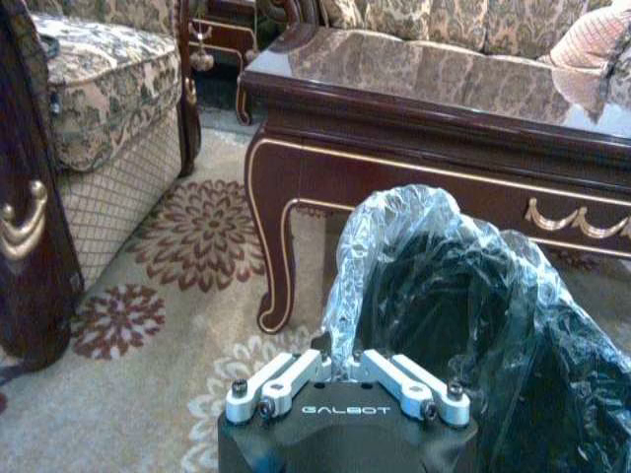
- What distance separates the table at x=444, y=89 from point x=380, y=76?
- approximately 139 mm
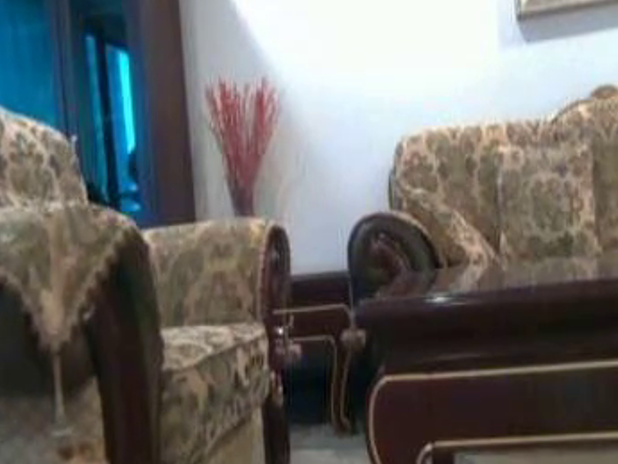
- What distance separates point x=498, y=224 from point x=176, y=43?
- approximately 1867 mm
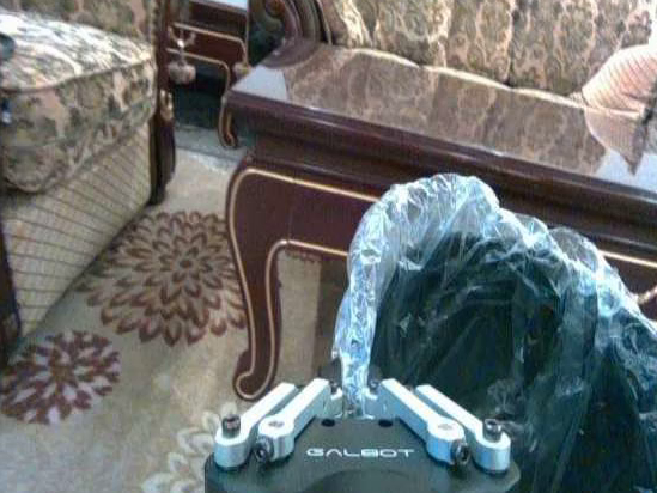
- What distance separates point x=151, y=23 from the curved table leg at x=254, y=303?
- approximately 771 mm
